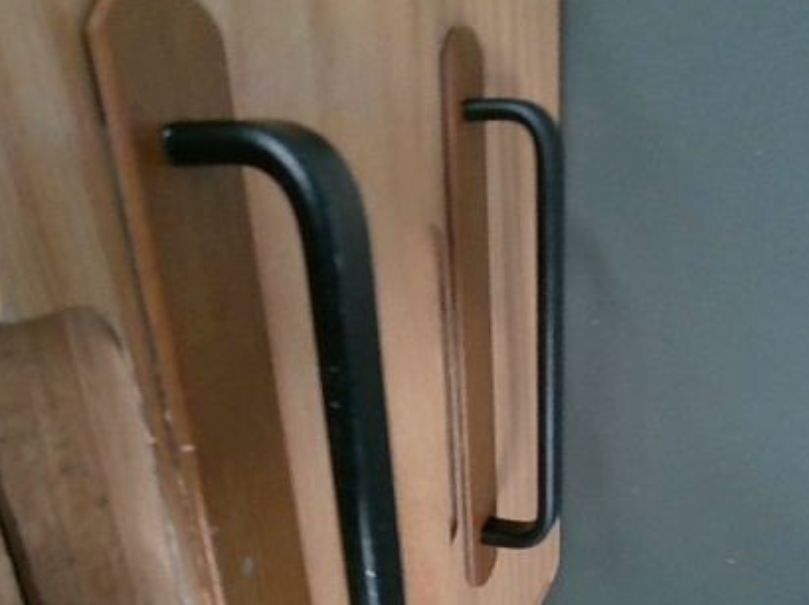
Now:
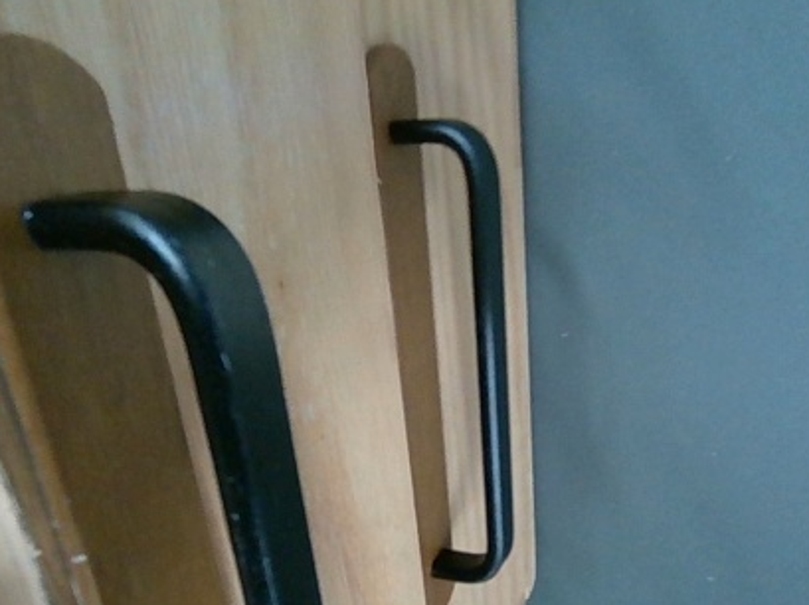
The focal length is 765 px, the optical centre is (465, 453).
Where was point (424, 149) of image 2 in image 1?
[489, 127]
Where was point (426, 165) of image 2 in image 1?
[490, 142]
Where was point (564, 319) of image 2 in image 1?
[595, 307]
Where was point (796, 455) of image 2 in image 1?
out of view
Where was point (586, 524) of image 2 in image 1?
[609, 509]
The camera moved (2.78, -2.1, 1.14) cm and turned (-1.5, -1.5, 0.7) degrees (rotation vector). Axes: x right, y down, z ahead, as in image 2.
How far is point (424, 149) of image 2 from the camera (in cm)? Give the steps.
Match in image 1: (489, 127)
Lens distortion: small
Without the rotation = (489, 127) rotated by (1.5, 1.5, -0.7) degrees = (505, 102)
Parallax in x = 505 - 424 = 81 px
Pixels from centre = 505 - 465 = 40 px
Depth = (focal length × move right - pixels from centre × move ahead) / parallax = (765 × 2.78 - 40 × 1.14) / 81 = (2126.7 - 45.6) / 81 = 2081.1 / 81 = 25.7 cm
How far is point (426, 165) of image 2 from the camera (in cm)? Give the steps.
Match in image 1: (490, 142)
Lens distortion: small
Without the rotation = (490, 142) rotated by (1.5, 1.5, -0.7) degrees = (506, 118)
Parallax in x = 506 - 426 = 80 px
Pixels from centre = 506 - 465 = 41 px
Depth = (focal length × move right - pixels from centre × move ahead) / parallax = (765 × 2.78 - 41 × 1.14) / 80 = (2126.7 - 46.74) / 80 = 2079.96 / 80 = 26.0 cm
